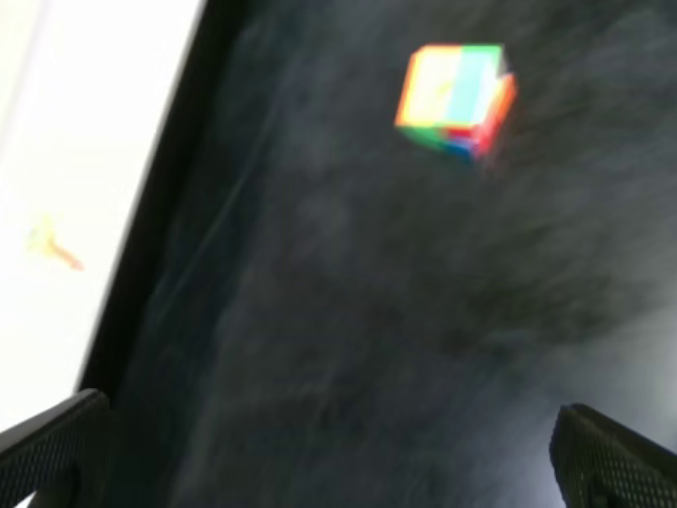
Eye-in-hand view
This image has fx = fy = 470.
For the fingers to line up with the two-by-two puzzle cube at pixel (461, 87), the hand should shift 0.07 meters right.
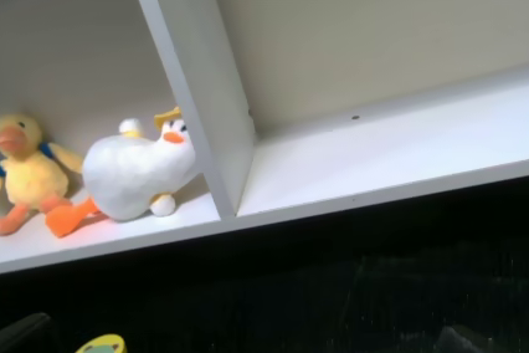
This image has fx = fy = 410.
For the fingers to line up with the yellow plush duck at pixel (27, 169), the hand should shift 0.25 meters left.
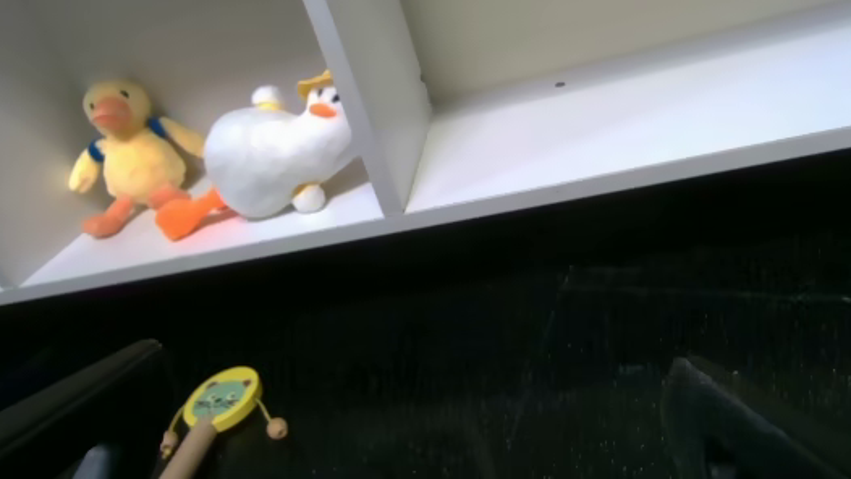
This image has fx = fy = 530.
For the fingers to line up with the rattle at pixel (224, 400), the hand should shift 0.13 meters left.
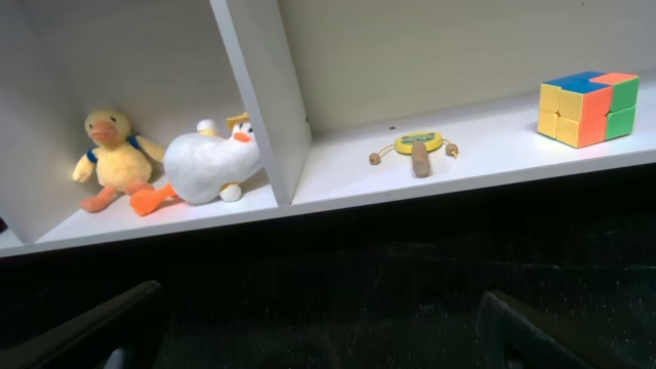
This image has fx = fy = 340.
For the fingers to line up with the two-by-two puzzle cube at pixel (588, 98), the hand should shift 0.21 meters right.
